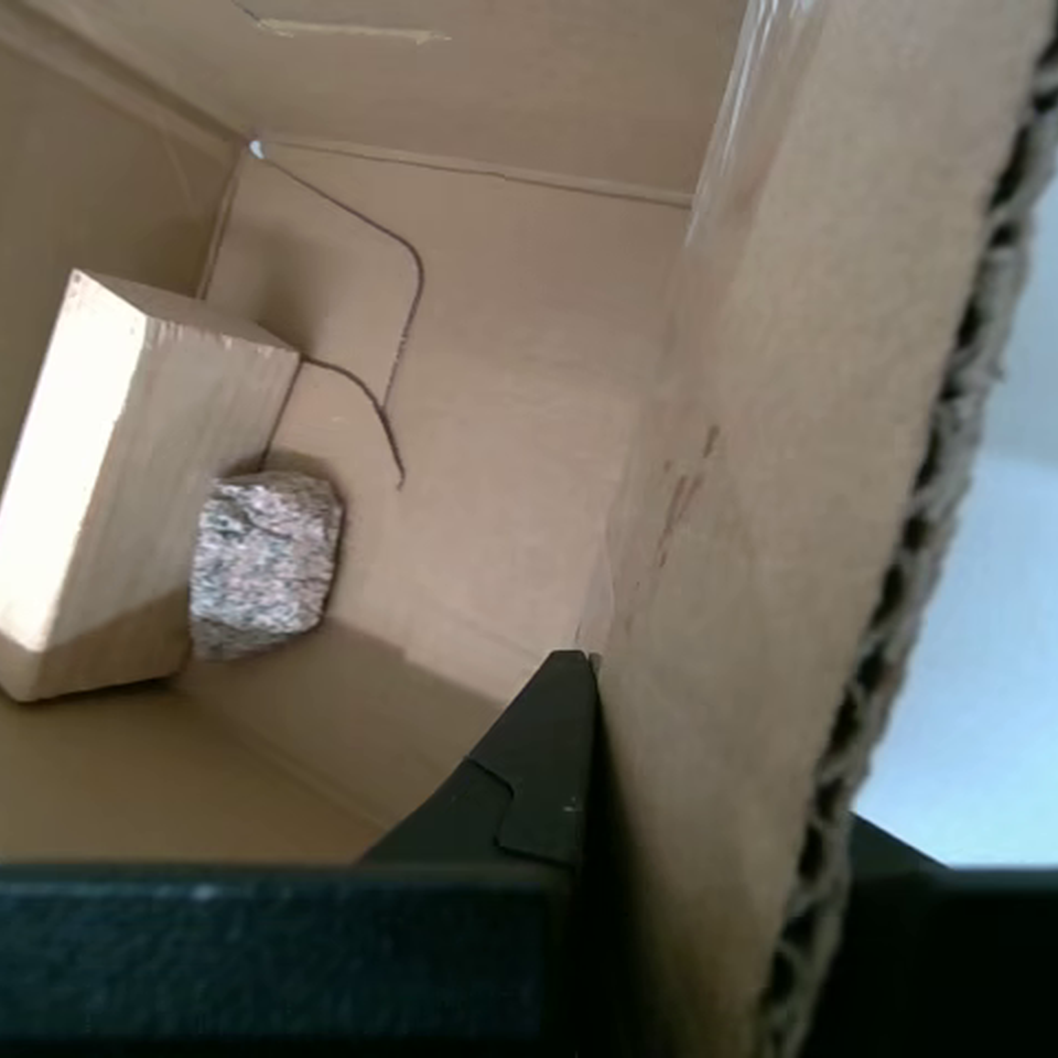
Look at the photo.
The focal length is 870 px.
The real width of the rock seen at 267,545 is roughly 4.0 cm.
